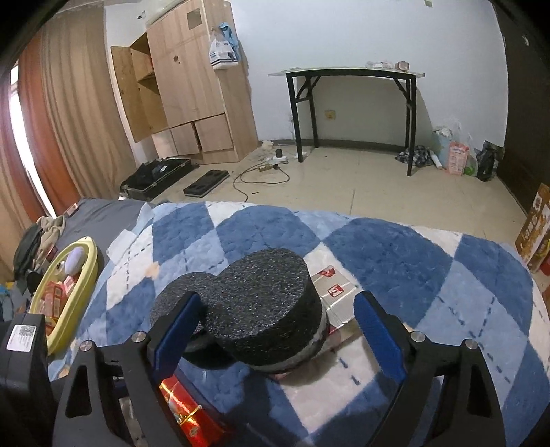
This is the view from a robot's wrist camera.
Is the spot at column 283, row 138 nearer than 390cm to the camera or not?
Yes.
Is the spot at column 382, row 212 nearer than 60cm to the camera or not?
No.
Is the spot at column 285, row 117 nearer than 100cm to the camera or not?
No.
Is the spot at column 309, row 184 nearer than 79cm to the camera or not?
No.
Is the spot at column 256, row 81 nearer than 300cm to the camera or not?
Yes.
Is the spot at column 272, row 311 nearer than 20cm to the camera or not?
Yes.
